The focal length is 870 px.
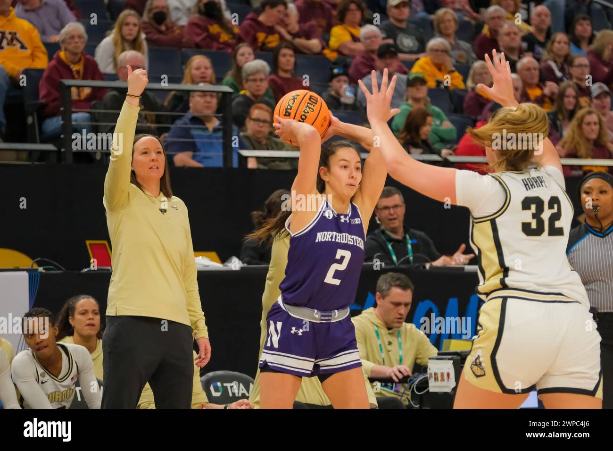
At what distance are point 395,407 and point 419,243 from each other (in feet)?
6.84

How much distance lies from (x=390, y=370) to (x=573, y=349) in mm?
3011

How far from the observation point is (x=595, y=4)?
14.6m

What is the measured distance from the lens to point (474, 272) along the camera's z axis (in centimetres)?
793

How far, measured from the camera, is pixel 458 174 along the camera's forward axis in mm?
3713

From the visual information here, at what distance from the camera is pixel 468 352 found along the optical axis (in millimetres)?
6586

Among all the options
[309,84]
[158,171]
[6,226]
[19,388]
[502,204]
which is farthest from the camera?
[309,84]

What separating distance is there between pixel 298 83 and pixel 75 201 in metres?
3.24

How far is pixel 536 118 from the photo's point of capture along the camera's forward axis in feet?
12.5

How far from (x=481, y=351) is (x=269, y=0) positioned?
7792 mm

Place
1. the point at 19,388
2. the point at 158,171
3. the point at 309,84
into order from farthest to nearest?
the point at 309,84 → the point at 19,388 → the point at 158,171

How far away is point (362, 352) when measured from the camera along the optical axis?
700cm

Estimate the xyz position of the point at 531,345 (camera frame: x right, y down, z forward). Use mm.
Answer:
(931, 497, 3596)

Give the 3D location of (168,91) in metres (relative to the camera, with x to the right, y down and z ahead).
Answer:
(-1.54, -1.49, 9.67)

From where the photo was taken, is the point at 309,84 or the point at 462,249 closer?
the point at 462,249

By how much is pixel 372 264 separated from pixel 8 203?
3271 millimetres

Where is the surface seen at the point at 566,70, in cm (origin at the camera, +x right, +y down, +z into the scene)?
(361, -216, 1209)

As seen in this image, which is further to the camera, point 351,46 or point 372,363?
point 351,46

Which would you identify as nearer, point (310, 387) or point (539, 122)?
point (539, 122)

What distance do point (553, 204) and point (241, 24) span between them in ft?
25.2

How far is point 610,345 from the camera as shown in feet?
18.1

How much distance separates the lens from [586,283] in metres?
5.77

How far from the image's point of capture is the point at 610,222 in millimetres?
5836
